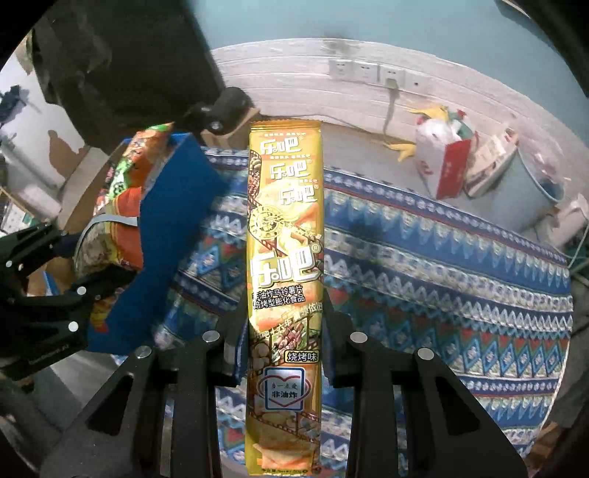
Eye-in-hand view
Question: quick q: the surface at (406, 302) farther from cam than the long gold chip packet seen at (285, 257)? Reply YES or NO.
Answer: YES

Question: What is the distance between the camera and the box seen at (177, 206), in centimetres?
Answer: 27.1 cm

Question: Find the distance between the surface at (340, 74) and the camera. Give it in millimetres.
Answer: 618 mm

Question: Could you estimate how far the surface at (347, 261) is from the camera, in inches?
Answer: 10.4 in

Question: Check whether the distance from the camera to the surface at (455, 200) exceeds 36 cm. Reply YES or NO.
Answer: YES

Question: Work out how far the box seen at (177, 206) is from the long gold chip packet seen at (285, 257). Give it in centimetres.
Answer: 22.9 cm

